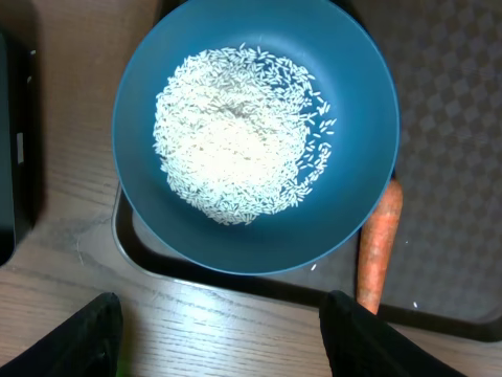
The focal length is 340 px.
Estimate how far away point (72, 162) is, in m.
0.280
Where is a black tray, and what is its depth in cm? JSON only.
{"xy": [466, 50], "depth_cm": 28.1}
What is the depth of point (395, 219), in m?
0.280
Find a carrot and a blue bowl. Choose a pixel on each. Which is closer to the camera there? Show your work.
Carrot: pixel (379, 230), depth ≈ 28.2 cm
Blue bowl: pixel (301, 29), depth ≈ 25.2 cm
Compare the depths: 25.2 < 28.2
Closer to the camera: blue bowl
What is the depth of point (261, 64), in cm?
26.9
